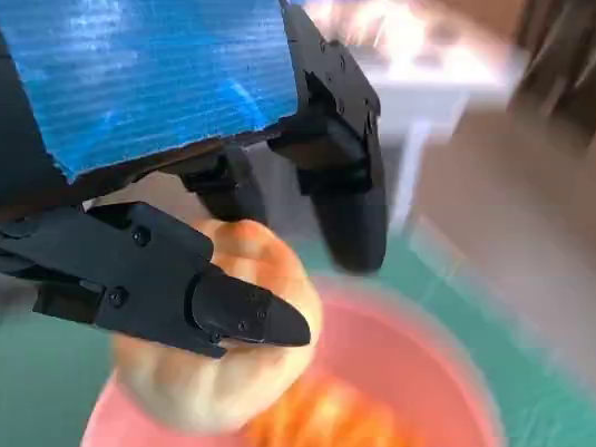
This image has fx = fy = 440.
The distance from the camera to the pink bowl located at (453, 418) comes out to 22 centimetres.
Measured in 3D, the distance from the pink bowl located at (453, 418) to pixel (121, 434) is 17 centimetres.
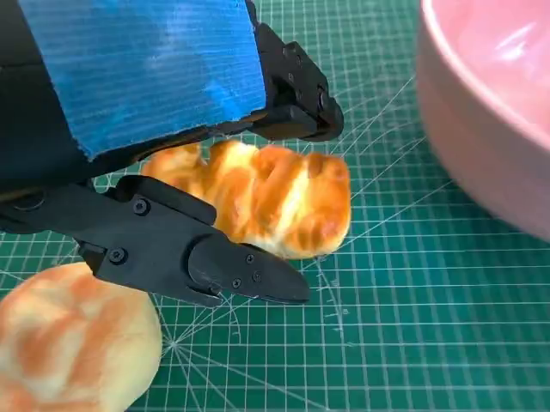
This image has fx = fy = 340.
The distance from the camera to the round bun located at (69, 342) comes out to 13 centimetres.
Measured in 3D, the distance from pixel (355, 363) to the round bun located at (69, 342) is 13 centimetres.
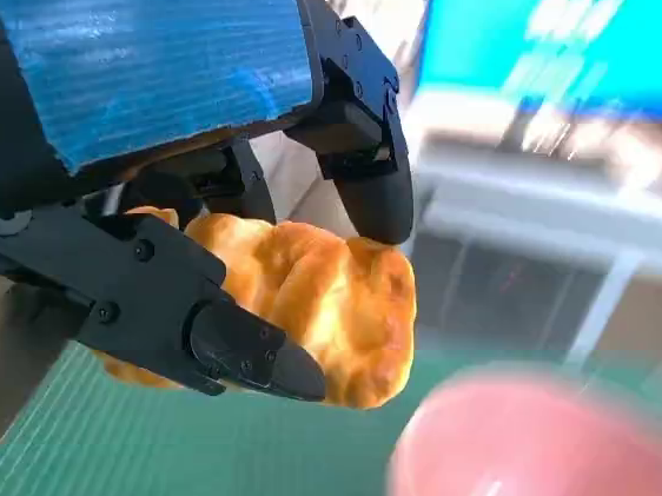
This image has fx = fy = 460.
The distance from the camera to the bowl located at (549, 450) comes out to 30 centimetres.
Measured in 3D, the distance from the bowl located at (549, 450) to pixel (73, 415) is 34 centimetres.
